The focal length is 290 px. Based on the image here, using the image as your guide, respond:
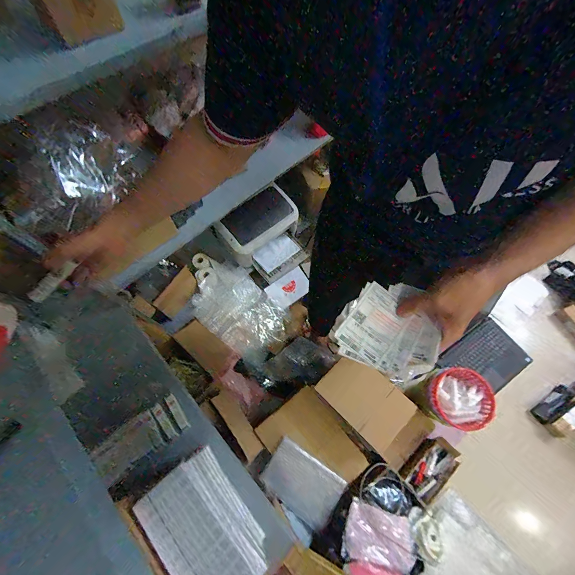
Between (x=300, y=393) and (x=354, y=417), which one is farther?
(x=300, y=393)

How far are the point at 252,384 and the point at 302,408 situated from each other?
0.226 m

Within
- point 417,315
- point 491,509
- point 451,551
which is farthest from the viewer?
point 491,509

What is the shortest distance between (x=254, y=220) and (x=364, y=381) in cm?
80.7

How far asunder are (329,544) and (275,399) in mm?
474

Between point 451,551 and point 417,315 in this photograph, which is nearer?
point 417,315

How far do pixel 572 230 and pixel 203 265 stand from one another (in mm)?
1221

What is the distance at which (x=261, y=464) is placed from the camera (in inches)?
40.55

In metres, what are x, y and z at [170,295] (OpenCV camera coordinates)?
(-0.494, 0.034, 1.235)

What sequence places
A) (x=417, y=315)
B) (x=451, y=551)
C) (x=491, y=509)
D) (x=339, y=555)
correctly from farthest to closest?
(x=491, y=509) → (x=451, y=551) → (x=339, y=555) → (x=417, y=315)

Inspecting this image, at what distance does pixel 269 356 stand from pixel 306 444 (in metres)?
0.371

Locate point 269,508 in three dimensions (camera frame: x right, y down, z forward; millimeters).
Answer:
(-60, 725, 955)

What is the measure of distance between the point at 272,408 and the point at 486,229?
1.009m

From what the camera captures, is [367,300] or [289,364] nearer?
[367,300]

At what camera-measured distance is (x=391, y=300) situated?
425 mm

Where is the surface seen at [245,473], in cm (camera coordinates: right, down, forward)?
(-14.3, 63.8, 99.8)

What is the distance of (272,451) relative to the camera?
105.8cm

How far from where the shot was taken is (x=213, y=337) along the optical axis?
4.206ft

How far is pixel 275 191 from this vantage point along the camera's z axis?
4.264 feet

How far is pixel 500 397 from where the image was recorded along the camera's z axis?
1.385 m

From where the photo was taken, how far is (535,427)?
1.324 m

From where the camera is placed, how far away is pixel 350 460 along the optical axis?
1063 mm

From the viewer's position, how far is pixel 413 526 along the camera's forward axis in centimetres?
93.8
